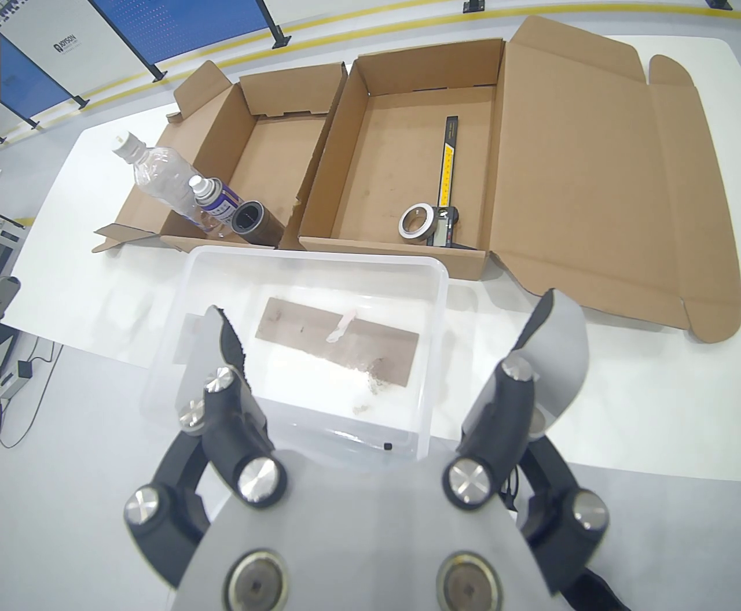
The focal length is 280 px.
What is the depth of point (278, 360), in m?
0.358
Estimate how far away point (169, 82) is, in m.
2.498
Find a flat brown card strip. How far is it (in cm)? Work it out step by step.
Position in the image: (340, 341)
Endpoints: (330, 361), (344, 315)
Size in pixels = √((344 - 330)² + (361 - 315)²) = 48 px
Actual size ≈ 5.8 cm
Distance from the camera = focal length × actual size / size in pixels = 280 × 5.8 / 48 = 33.8 cm
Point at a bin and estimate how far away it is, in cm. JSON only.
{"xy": [319, 256], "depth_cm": 28.7}
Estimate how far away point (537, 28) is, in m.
0.332
